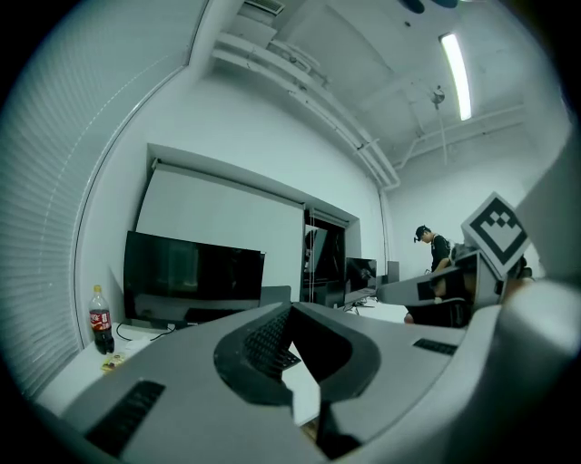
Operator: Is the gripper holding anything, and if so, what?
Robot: Nothing that can be seen
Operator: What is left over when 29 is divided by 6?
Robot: A remainder of 5
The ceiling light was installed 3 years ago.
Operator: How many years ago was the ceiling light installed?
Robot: The ceiling light was installed 3 years ago.
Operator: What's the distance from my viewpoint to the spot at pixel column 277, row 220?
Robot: 46.5 inches
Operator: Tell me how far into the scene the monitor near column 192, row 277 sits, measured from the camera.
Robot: 19.8 inches
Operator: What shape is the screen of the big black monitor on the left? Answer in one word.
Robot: Rectangular
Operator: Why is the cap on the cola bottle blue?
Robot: The cap on the bottle isn't blue; it looks yellowish.
